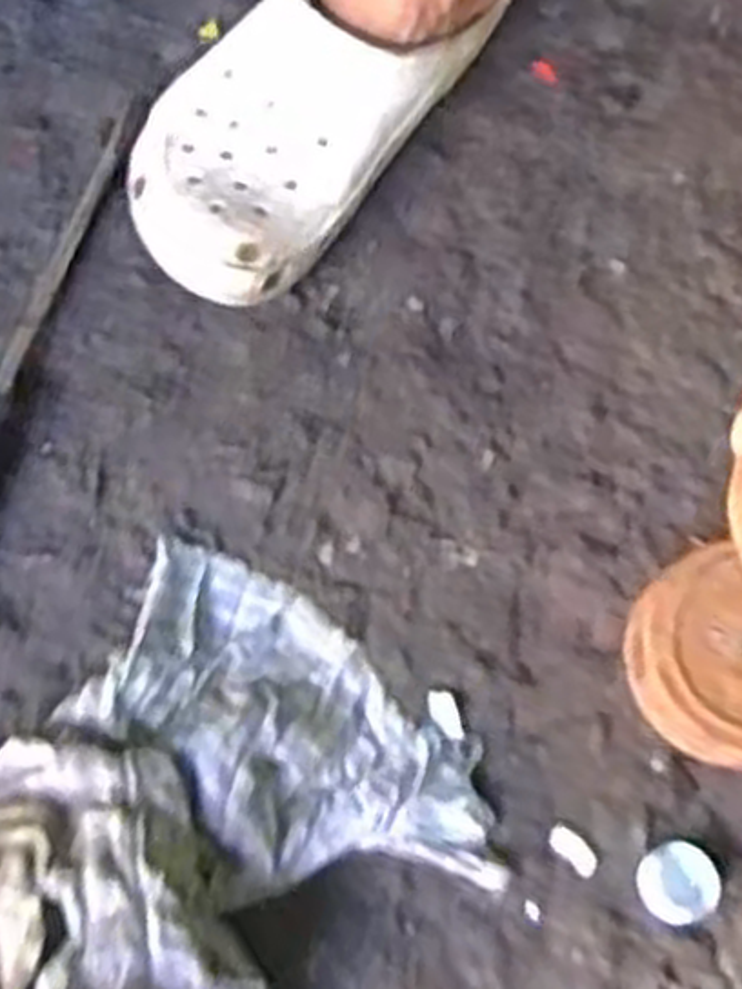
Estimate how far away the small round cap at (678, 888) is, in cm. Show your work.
Endpoints: (678, 839), (678, 927)
Real size ≈ 4.0 cm
Size in pixels = 927 - 839 = 88 px
Focal length ≈ 1430 px
Depth = focal length * real size / size in pixels = 1430 * 4.0 / 88 = 65.0 cm
